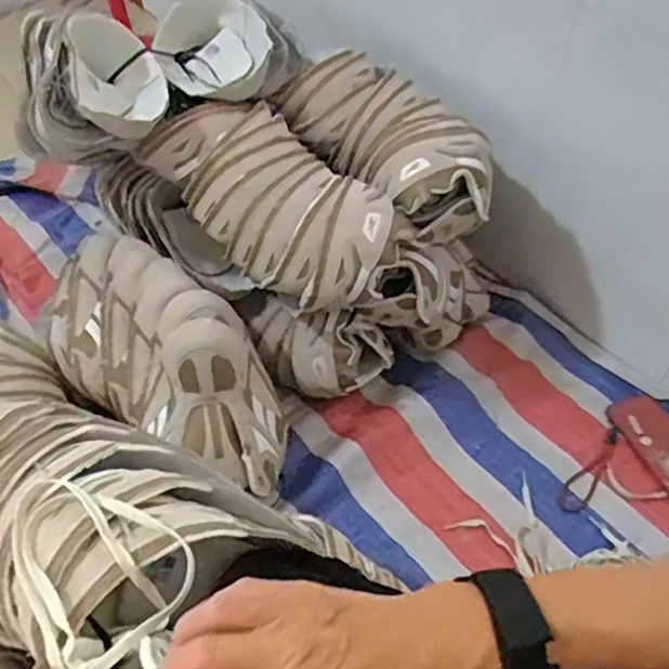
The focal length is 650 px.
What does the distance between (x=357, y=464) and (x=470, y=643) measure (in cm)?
51.3

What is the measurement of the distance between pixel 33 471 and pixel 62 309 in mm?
436

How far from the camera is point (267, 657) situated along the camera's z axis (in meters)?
0.306

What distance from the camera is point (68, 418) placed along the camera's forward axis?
516 mm

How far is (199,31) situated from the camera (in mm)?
945

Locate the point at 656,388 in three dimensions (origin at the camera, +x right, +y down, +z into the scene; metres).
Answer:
(0.451, 0.075, 0.908)

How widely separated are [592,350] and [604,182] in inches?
10.35

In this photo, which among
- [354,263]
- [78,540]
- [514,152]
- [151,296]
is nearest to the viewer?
[78,540]

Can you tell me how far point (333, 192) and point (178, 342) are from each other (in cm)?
24.7

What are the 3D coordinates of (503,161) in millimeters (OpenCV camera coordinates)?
(306, -311, 1170)

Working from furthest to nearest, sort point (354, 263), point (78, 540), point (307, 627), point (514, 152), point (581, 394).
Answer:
1. point (514, 152)
2. point (581, 394)
3. point (354, 263)
4. point (78, 540)
5. point (307, 627)

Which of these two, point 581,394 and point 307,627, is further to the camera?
point 581,394

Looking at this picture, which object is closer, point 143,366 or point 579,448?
point 143,366

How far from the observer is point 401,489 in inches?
33.45

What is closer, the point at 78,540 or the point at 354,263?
the point at 78,540

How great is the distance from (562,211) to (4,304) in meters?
0.957

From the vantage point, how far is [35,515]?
432 millimetres

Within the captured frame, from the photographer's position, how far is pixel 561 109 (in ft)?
3.085

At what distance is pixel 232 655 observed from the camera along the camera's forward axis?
30.6 centimetres

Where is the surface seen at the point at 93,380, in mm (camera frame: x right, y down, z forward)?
(-297, 57, 799)

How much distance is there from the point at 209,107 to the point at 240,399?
1.237 ft

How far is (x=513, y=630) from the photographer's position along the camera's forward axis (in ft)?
1.029

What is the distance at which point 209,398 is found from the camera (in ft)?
2.396
